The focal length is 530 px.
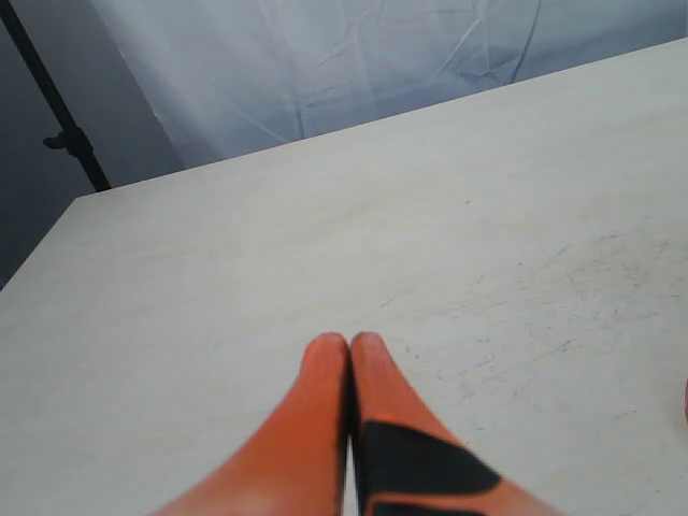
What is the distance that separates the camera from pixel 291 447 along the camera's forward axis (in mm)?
74

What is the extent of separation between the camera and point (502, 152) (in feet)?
1.70

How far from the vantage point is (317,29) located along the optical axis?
0.66 meters

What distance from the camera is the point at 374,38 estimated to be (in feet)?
2.19

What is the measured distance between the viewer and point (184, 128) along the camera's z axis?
74.7 cm

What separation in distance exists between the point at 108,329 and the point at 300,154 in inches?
11.92

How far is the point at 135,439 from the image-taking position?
34.9 cm

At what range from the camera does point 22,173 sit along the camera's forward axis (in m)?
0.89

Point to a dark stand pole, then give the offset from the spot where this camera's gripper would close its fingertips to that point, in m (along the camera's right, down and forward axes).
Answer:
(48, 97), offset (-0.387, -0.212, 0.583)

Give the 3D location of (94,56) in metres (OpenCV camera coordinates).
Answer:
(-0.328, -0.235, 0.705)

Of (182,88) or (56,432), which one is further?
(182,88)

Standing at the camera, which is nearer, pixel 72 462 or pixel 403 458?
pixel 403 458

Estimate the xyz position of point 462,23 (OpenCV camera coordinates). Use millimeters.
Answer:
(149, -261, 658)

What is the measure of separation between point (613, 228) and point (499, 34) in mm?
372

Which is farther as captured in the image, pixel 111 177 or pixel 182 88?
pixel 111 177

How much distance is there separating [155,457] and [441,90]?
558mm

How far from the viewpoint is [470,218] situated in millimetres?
443

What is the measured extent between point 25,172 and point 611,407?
0.93 m
